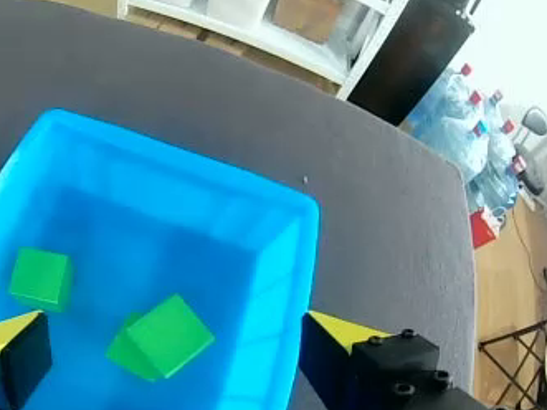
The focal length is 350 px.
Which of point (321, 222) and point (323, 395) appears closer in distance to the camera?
point (323, 395)

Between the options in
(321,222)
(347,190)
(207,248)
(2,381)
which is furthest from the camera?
(347,190)

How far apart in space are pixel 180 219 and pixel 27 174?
0.338 ft

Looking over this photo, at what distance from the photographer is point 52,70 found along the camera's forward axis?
0.857 feet

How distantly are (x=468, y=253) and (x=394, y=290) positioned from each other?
133mm

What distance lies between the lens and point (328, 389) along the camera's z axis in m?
0.092

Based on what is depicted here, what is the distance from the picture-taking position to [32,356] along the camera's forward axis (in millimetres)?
75

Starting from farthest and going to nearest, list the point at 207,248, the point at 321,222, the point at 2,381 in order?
the point at 321,222 → the point at 207,248 → the point at 2,381

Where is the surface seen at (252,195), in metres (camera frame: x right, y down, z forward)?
(-0.012, -0.005, 0.194)

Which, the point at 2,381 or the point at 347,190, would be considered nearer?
the point at 2,381

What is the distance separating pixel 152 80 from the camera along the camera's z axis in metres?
0.295

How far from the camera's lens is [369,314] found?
265 mm

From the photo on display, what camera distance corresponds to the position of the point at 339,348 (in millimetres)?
89

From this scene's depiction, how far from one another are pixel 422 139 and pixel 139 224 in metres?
1.410

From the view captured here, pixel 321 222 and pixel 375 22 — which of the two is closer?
pixel 321 222

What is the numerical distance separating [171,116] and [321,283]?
0.603 feet

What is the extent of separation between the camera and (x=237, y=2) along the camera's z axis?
1.242 meters

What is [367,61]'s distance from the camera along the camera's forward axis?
4.403 ft

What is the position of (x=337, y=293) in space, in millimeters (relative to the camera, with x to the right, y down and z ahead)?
(52, 67, 263)

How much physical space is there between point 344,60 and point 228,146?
1.376 m

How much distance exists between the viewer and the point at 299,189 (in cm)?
29.4

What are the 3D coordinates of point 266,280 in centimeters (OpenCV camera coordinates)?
(-0.3, 4.6, 21.1)

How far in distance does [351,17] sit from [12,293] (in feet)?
5.528
